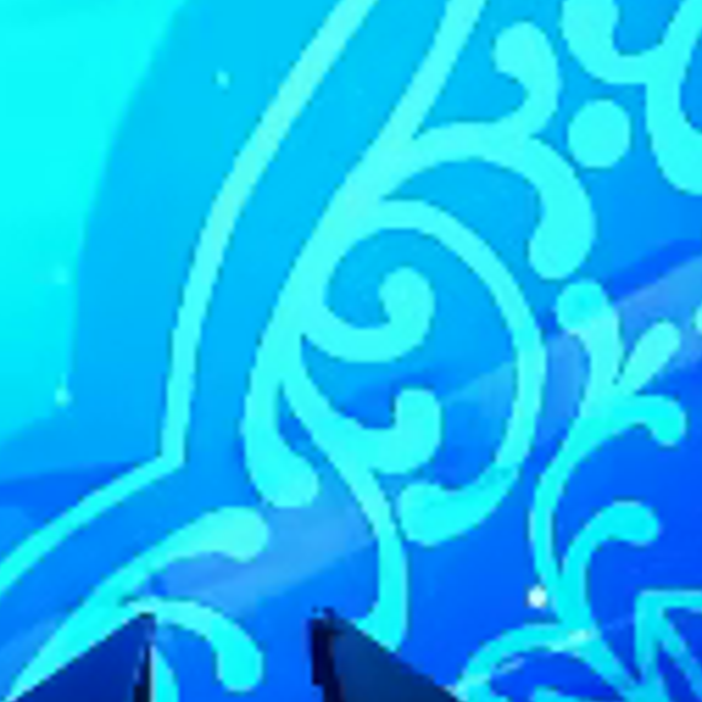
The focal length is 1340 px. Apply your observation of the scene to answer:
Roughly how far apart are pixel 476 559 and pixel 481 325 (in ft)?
0.177

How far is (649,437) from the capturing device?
303mm

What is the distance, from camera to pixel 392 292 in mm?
280

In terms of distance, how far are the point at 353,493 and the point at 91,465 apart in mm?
57

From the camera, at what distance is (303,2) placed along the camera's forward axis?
0.860ft

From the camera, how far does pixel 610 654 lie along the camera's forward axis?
0.316 meters

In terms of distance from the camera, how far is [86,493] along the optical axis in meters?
0.277

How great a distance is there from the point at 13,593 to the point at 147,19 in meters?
0.122

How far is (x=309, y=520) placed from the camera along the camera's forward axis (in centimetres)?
29.0

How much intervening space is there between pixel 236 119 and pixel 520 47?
5.8cm

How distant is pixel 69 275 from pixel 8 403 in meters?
0.030

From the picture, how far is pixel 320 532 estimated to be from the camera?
291 millimetres

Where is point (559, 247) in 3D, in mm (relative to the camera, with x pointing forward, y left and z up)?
(287, -43, 21)

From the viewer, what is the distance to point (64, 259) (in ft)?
0.865

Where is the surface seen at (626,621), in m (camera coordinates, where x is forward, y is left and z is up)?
(0.314, -0.064, -0.063)

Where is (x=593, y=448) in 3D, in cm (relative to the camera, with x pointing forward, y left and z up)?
(30.1, -5.3, -2.2)

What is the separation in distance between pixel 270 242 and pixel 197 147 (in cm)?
2.4

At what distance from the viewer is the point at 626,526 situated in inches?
12.13
